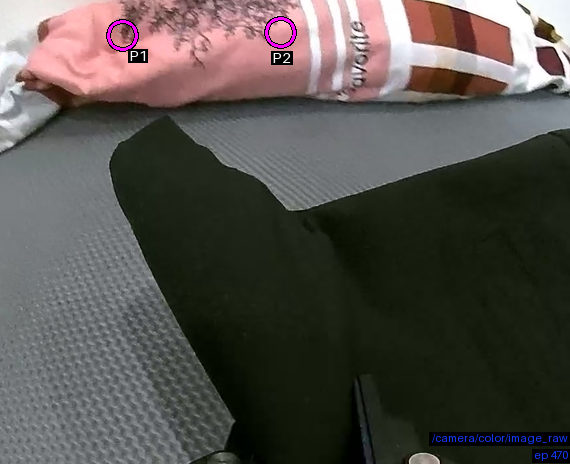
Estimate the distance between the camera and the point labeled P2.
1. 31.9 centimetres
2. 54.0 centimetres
1
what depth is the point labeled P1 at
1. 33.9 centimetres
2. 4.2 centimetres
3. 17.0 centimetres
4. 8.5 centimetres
1
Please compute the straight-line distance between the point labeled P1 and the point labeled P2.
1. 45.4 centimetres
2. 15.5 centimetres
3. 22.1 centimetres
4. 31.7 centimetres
2
